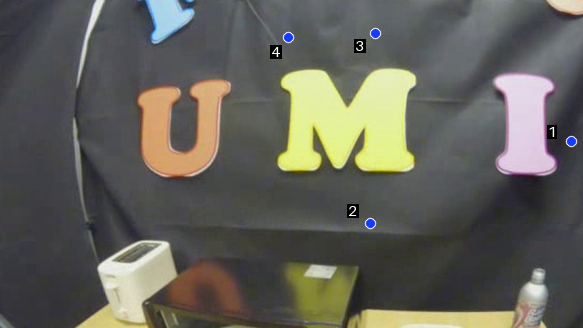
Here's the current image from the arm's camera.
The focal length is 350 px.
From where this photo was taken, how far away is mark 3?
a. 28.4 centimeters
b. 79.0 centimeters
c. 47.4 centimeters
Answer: b
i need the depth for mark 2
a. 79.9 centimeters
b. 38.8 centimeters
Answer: a
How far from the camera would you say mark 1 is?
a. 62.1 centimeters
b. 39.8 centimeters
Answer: a
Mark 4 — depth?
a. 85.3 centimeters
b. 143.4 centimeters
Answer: a
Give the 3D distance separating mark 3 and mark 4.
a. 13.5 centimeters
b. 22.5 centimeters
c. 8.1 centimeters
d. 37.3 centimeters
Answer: b
